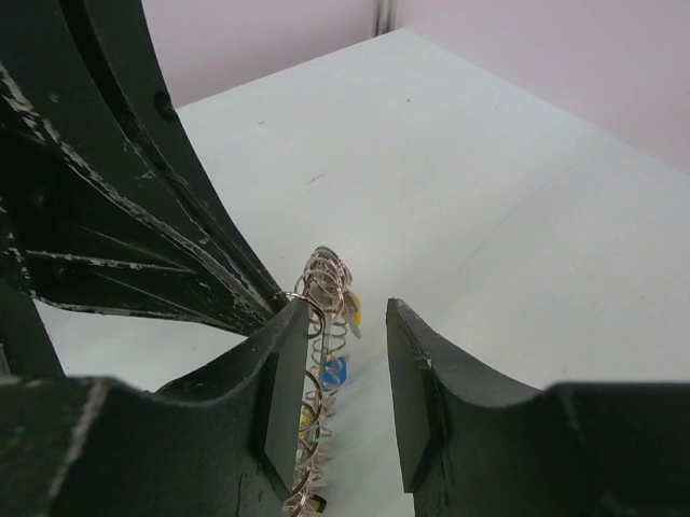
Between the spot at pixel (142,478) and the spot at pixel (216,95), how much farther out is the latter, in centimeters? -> 57.5 cm
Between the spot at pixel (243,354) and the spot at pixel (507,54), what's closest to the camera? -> the spot at pixel (243,354)
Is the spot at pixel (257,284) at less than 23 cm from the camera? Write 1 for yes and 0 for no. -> 1
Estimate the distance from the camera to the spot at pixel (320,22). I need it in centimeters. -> 70.7 cm
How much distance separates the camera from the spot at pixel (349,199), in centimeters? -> 48.9 cm
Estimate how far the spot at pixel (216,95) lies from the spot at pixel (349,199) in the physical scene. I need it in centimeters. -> 29.0 cm
